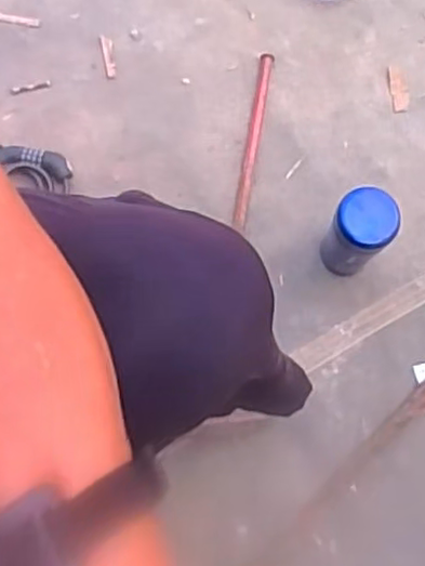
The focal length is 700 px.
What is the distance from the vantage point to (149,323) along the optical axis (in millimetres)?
341

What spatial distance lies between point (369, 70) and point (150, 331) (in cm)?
66.2

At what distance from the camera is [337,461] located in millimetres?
790

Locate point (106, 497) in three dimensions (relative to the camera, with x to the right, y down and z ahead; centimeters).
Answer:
(-3.9, 8.0, 28.8)

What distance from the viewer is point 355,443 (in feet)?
2.609

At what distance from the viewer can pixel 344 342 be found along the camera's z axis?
81.2cm

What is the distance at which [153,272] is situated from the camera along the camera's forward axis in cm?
34.6

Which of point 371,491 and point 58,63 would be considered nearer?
point 371,491

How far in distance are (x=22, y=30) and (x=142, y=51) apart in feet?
0.502

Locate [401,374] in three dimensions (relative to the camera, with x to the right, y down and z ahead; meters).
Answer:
(0.219, 0.104, 0.807)

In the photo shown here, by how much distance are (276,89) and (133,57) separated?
187 mm

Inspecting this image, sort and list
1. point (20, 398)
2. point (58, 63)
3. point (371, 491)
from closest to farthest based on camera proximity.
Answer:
point (20, 398) → point (371, 491) → point (58, 63)

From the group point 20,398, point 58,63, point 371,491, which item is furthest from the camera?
point 58,63

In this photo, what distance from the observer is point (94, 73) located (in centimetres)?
86.8

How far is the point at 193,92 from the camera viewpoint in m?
0.877

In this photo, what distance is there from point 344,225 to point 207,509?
33.4cm

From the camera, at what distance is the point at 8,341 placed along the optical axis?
0.282 m

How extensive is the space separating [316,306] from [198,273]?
490 millimetres

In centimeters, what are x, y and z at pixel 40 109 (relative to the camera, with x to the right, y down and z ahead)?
(-20.9, -21.4, 86.1)

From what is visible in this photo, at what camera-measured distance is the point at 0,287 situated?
0.282m

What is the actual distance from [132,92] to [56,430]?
2.149 feet

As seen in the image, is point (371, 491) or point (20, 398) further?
point (371, 491)
